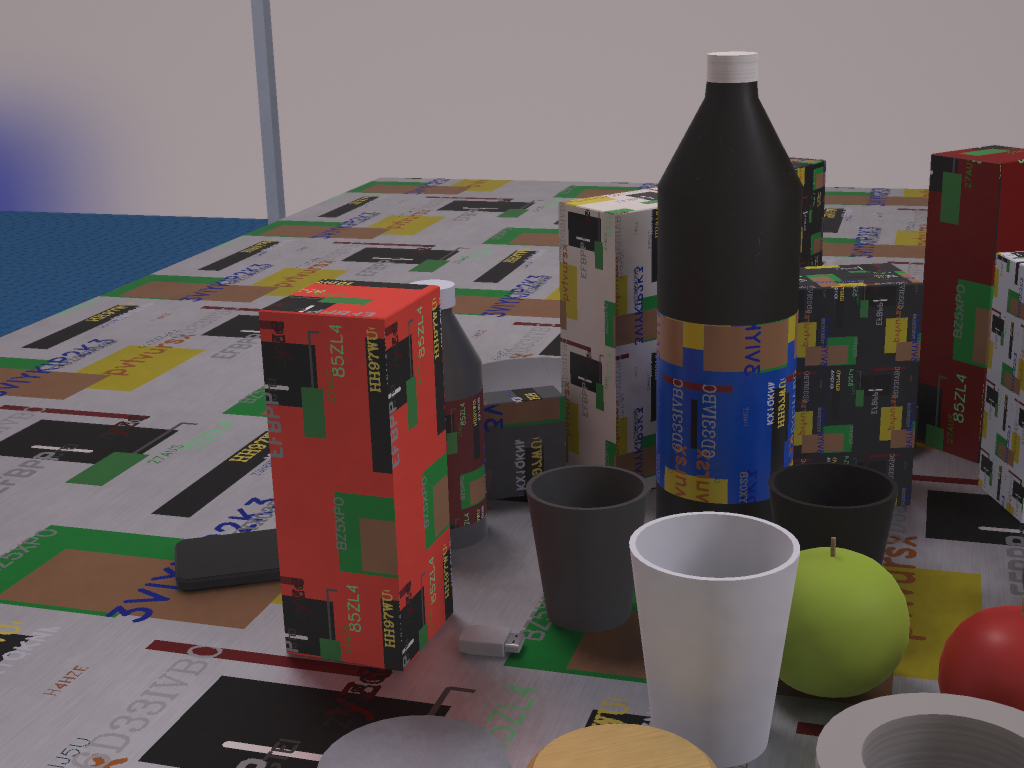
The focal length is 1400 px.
- Can you estimate how far the surface at (758, 549) is from the surface at (635, 572)?
- About 2.8 inches.
- What's the depth of the bottle at pixel (726, 303) in this frame?
- About 32.8 inches.
- If I'm looking through this camera, how far away is the box at pixel (359, 468)?
- About 28.8 inches.
- camera to the cup at pixel (586, 542) distance pls
- About 30.5 inches.
